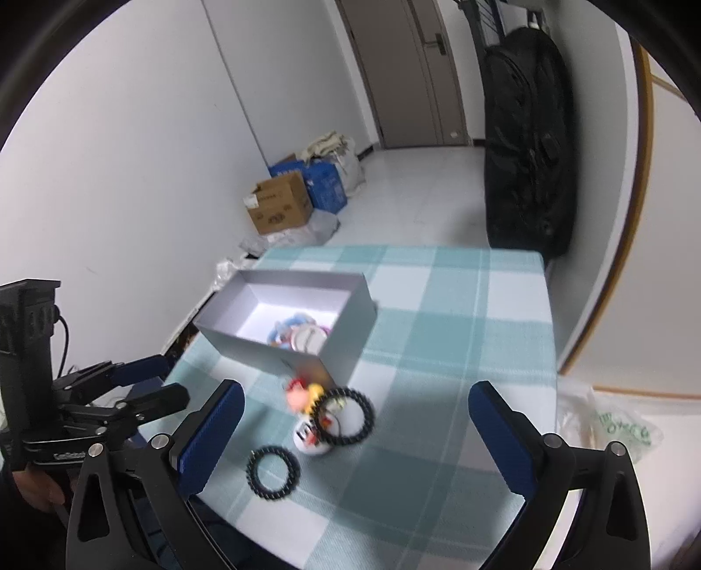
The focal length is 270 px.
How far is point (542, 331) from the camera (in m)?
0.215
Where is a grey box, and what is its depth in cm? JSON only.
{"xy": [237, 319], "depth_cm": 33.2}
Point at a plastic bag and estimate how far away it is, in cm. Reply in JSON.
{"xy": [322, 224], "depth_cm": 124.5}
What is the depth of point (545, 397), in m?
0.173
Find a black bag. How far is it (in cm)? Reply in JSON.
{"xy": [529, 108], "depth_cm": 23.6}
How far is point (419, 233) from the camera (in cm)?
114.9
